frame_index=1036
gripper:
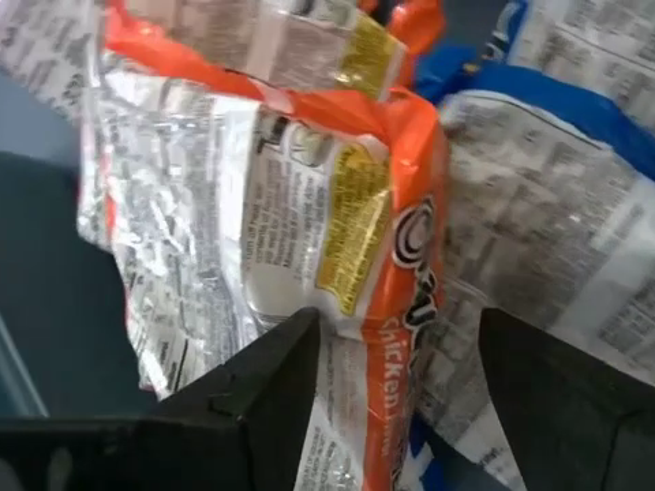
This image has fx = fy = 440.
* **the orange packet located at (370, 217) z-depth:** 95 mm
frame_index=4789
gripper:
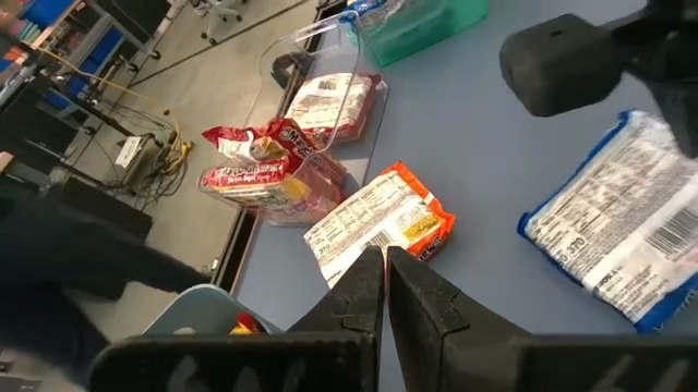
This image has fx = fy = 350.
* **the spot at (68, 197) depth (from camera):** 2045 mm
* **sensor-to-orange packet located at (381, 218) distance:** 338 mm
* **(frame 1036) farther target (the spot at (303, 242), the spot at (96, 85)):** the spot at (96, 85)
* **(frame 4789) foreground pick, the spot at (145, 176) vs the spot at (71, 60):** the spot at (145, 176)
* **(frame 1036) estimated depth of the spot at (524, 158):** 99 mm
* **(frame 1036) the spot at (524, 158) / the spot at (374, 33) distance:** 58 mm
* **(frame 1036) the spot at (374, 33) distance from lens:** 125 mm
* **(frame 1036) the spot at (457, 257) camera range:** 117 mm
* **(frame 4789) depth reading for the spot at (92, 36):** 3784 mm
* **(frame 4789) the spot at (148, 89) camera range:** 4025 mm
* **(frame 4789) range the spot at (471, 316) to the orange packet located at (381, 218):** 274 mm
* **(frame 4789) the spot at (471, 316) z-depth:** 64 mm
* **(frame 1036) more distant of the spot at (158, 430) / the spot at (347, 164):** the spot at (347, 164)
